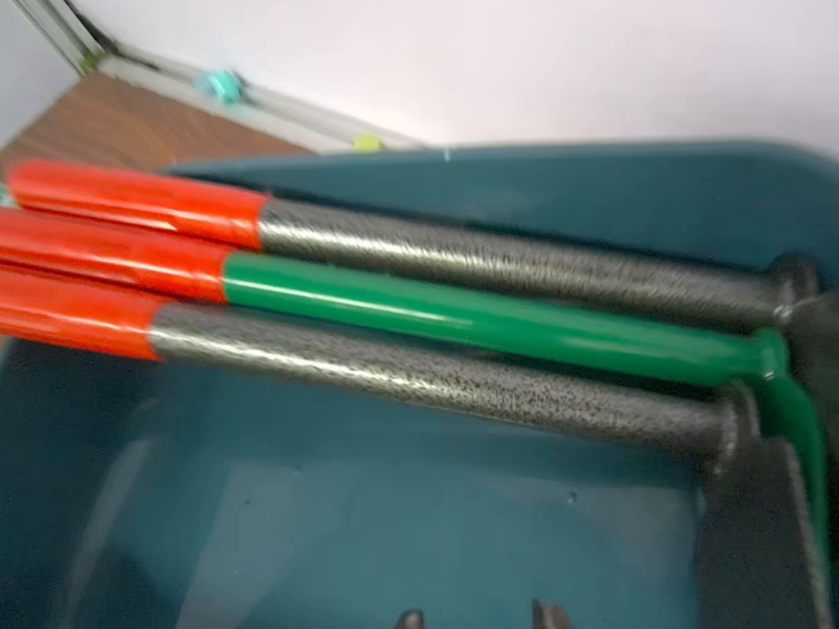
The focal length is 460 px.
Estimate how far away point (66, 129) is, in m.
0.42
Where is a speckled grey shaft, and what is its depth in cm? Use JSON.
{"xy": [230, 338], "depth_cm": 17.6}
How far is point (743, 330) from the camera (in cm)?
18.7
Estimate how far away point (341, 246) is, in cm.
19.5
